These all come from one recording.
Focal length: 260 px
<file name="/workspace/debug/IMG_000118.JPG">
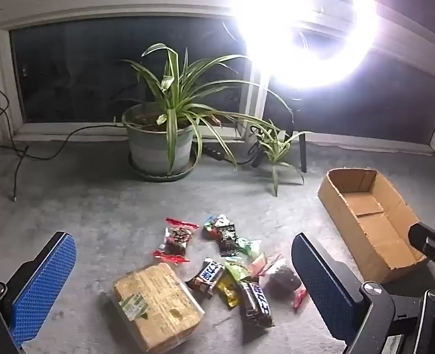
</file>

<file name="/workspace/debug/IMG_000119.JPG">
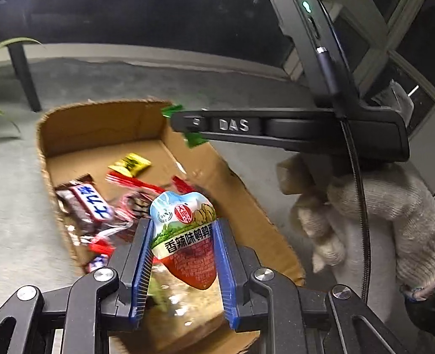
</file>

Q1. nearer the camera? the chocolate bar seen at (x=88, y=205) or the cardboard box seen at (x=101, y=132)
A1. The chocolate bar.

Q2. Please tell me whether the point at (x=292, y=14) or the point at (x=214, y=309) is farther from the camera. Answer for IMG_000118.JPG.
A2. The point at (x=292, y=14).

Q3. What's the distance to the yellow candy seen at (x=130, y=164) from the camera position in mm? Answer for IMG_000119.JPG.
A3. About 278 mm.

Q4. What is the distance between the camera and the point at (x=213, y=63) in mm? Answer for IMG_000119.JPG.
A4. About 609 mm.

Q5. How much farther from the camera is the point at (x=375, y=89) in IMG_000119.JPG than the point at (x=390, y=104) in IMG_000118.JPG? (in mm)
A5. 516 mm.

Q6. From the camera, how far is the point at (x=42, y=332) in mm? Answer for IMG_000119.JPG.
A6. About 58 mm.

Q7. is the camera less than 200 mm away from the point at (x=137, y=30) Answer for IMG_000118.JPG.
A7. No.

